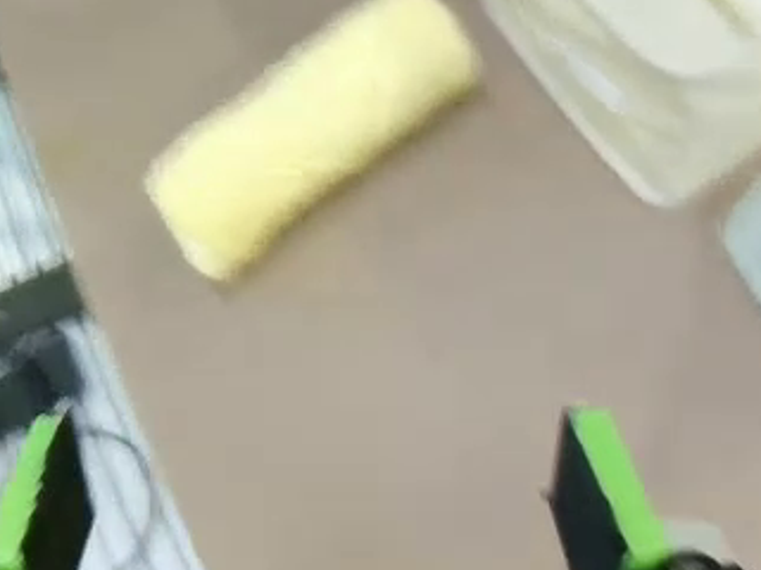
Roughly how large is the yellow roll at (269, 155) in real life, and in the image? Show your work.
True size ≈ 22.0 cm
Edge pixels: (172, 233), (450, 13)
Apparent size = √((450 − 172)² + (233 − 13)²) = 355 px
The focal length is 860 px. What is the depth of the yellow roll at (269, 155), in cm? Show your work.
Depth = focal length × true size / apparent size = 860 × 22.0 / 355 = 53.3 cm
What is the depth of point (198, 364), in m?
0.556
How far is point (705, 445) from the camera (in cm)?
44.4
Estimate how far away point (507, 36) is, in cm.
57.4
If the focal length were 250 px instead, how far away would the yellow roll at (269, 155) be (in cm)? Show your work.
Depth = focal length × true size / apparent size = 250 × 22.0 / 355 = 15.5 cm
